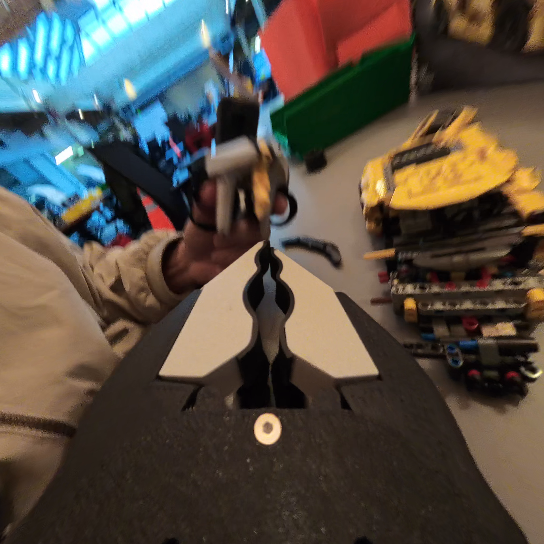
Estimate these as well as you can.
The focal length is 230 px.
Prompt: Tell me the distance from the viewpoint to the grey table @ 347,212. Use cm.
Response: About 32cm

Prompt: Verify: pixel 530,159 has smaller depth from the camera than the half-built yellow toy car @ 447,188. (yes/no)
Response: No

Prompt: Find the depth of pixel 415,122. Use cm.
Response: About 42cm

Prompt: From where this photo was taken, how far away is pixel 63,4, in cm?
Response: About 298cm

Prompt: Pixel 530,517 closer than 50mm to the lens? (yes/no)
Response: No

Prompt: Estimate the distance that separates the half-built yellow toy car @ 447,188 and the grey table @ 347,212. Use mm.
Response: About 163mm

